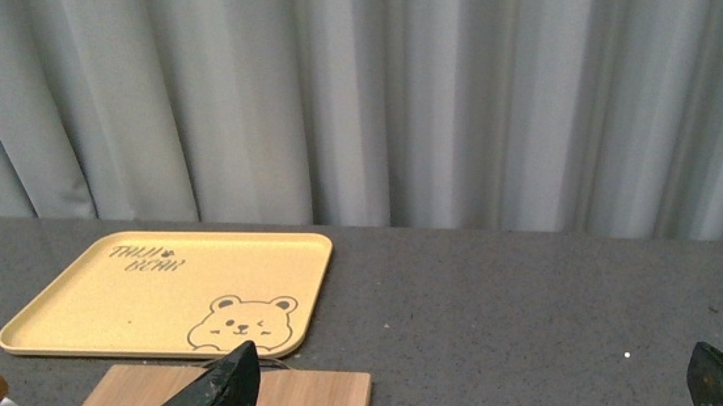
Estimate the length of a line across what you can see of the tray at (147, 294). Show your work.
Physical span ≈ 31.1 cm
Opposite edges: (43, 293), (316, 296)
Apparent span = √((316 − 43)² + (296 − 293)²) = 273 px
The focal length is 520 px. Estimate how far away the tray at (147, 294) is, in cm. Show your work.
Distance = focal length × physical span / apparent span = 520 × 31.1 / 273 = 59.2 cm
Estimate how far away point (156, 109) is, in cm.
65.8
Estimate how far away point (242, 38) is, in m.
0.60
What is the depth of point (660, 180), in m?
0.69
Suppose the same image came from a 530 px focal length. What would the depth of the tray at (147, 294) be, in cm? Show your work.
Distance = focal length × physical span / apparent span = 530 × 31.1 / 273 = 60.4 cm
